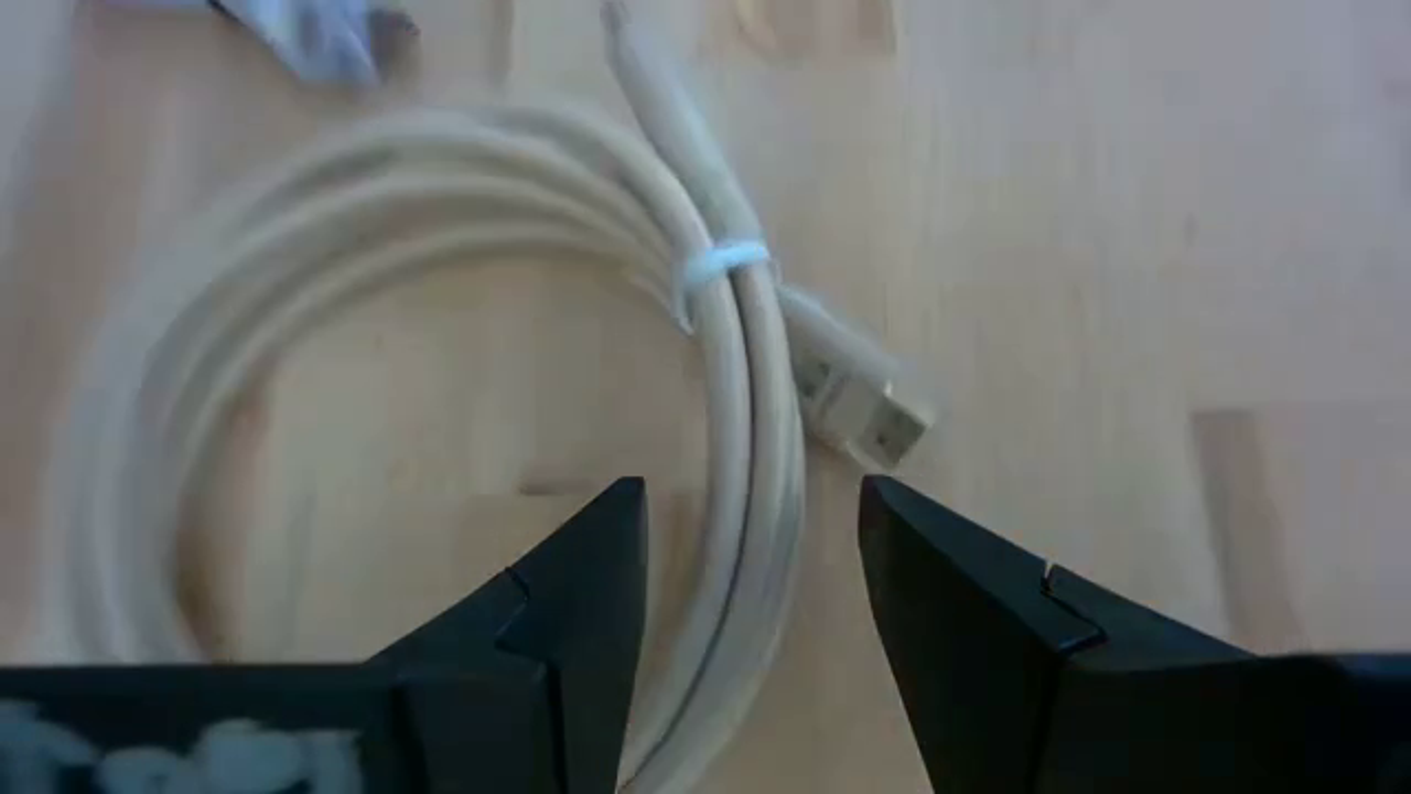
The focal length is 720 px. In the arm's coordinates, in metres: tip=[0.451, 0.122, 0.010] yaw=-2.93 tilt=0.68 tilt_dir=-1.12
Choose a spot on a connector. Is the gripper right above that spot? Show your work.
Connector: at (865, 404)
Where the gripper would land: (772, 517)
Error right in the image ≈ 0.015 m
Error up in the image ≈ 0.020 m
Image right, in the arm's axes = (cos(yaw), sin(yaw)) = (cos(-2.93), sin(-2.93)) = (-0.978, -0.210)
Image up, in the arm's axes = (-sin(yaw), cos(yaw)) = (0.210, -0.978)
Move = error right * image right + error up * image up = 0.015 * (-0.978, -0.210) + 0.020 * (0.210, -0.978) = (-0.010, -0.023) m
Goal = tip + move = (0.451, 0.122) + (-0.010, -0.023) = (0.441, 0.099) m
Distance to move = sqrt((-0.010)^2 + (-0.023)^2) = 0.025 m
Lined up (within 0.02 m)? 0.025 >= 0.02, so no
